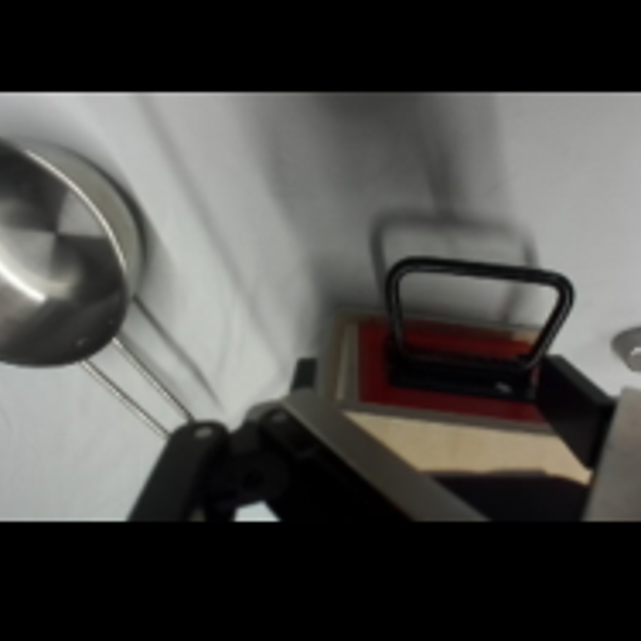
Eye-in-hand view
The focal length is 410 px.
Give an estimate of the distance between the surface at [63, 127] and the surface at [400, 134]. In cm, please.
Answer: Straight line: 19.2 cm.
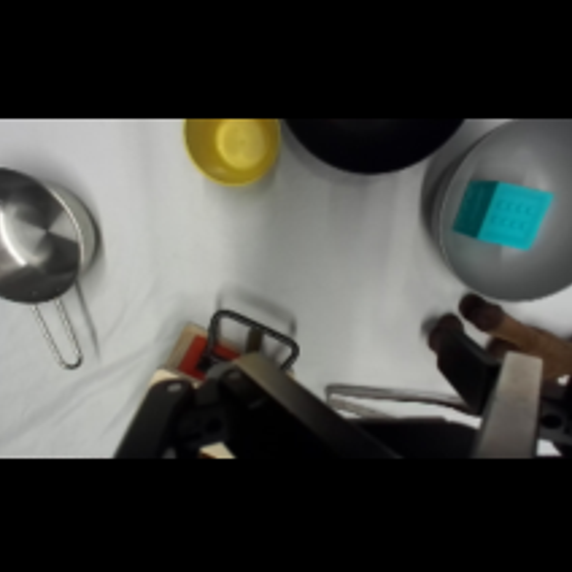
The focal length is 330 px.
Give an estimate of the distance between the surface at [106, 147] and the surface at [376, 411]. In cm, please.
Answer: Straight line: 46.0 cm.
